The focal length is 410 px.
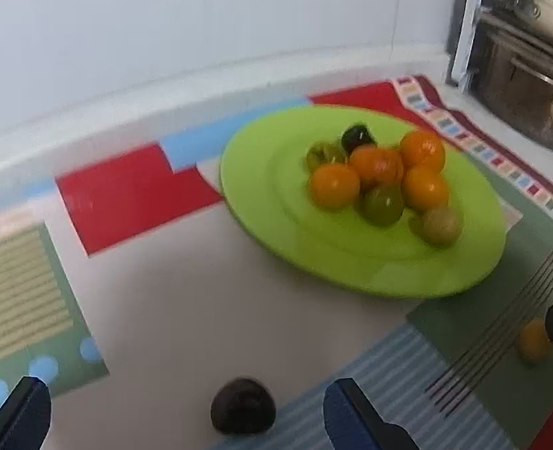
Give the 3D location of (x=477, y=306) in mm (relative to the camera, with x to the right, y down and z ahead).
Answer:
(134, 48, 242)

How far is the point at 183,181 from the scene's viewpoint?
30.0 cm

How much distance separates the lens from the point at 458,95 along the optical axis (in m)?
0.518

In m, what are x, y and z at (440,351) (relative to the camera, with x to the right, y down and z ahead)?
(0.097, 0.068, 0.214)

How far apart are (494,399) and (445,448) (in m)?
0.047

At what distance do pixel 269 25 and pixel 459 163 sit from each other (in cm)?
20.2

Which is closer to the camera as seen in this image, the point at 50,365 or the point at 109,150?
the point at 50,365

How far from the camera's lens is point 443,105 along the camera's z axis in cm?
46.5

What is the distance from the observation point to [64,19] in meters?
0.227

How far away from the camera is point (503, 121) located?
47.6 cm

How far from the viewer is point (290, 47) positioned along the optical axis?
366 millimetres

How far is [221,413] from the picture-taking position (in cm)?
15.8

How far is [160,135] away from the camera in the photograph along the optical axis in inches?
12.32

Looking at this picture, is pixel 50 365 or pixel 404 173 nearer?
pixel 50 365

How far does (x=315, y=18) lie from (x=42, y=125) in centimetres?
26.6

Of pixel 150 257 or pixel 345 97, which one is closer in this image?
pixel 150 257

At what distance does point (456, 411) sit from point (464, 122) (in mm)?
359

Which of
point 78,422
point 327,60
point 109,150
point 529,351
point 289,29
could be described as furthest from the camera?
point 327,60

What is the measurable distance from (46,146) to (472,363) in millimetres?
316

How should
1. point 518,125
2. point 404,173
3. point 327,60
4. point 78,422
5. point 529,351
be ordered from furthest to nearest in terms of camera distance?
point 518,125 > point 327,60 > point 404,173 > point 529,351 > point 78,422

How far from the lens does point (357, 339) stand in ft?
0.707

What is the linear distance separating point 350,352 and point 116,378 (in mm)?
123

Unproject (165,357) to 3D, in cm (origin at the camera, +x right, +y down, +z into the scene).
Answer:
(-5.5, 6.7, 19.5)
